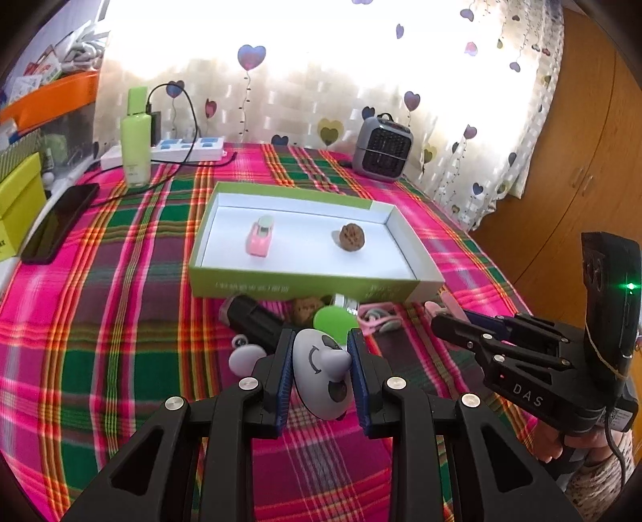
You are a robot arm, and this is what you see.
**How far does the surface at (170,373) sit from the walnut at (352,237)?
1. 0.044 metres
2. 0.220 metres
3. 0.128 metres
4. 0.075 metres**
2. 0.220 metres

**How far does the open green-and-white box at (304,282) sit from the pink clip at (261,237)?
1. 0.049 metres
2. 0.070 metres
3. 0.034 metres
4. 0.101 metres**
2. 0.070 metres

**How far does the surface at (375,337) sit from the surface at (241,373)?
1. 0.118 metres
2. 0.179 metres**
1. 0.118 metres

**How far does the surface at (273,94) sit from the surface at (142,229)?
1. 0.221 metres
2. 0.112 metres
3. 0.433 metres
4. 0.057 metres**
3. 0.433 metres

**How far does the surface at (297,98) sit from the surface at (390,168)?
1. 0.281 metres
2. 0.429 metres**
1. 0.281 metres

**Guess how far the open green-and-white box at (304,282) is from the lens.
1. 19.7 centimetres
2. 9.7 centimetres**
1. 19.7 centimetres

